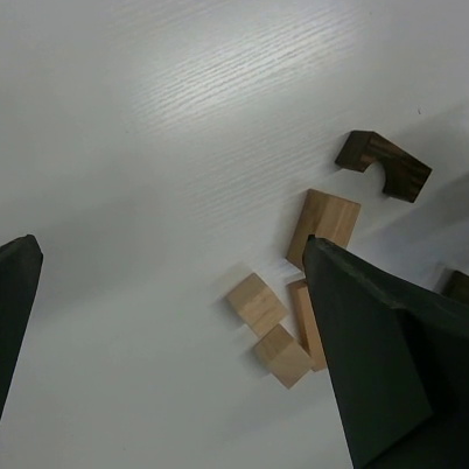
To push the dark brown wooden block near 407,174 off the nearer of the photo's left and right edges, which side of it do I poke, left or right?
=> left
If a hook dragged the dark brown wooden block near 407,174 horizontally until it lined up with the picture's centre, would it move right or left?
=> left
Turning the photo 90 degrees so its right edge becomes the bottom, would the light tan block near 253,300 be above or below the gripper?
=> below
